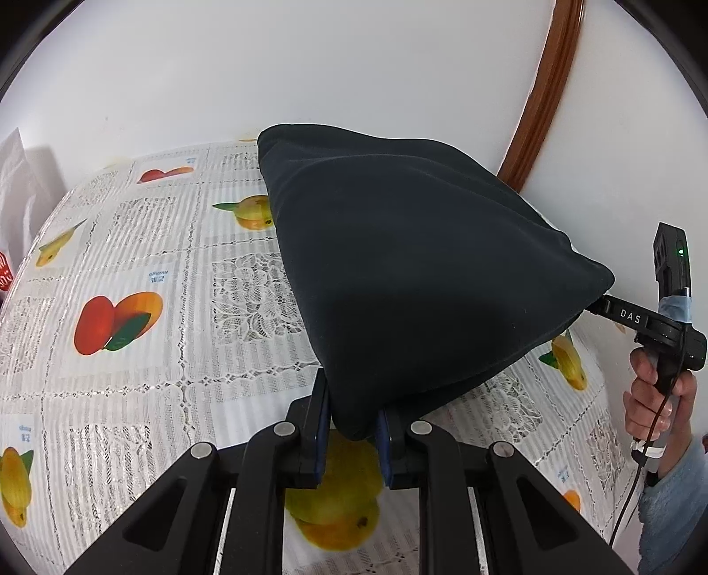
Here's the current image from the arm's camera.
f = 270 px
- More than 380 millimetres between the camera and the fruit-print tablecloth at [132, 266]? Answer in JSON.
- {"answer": false}
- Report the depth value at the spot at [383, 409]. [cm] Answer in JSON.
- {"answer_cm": 9.0}
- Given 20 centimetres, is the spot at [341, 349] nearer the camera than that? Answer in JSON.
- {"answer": true}
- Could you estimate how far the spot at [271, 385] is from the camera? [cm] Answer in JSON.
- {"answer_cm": 14.4}
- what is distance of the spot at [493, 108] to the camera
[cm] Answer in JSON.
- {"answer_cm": 44.7}
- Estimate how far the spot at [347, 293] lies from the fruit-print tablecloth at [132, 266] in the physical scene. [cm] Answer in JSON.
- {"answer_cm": 19.5}
